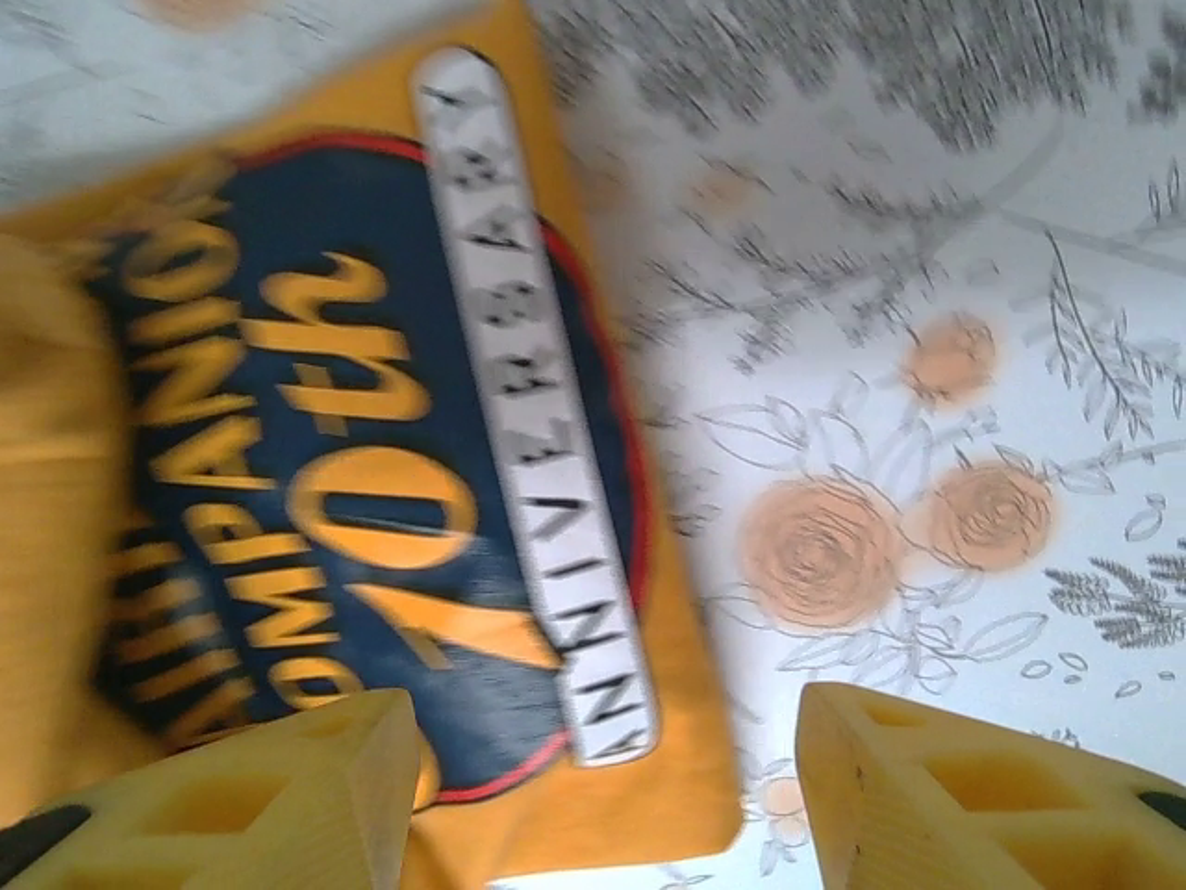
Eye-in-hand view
Is the white label @ (553, 490)'s width under 1.2 inches?
Yes.
What size is the white label @ (553, 490) along its longest edge, in inches?
About 6.2 inches.
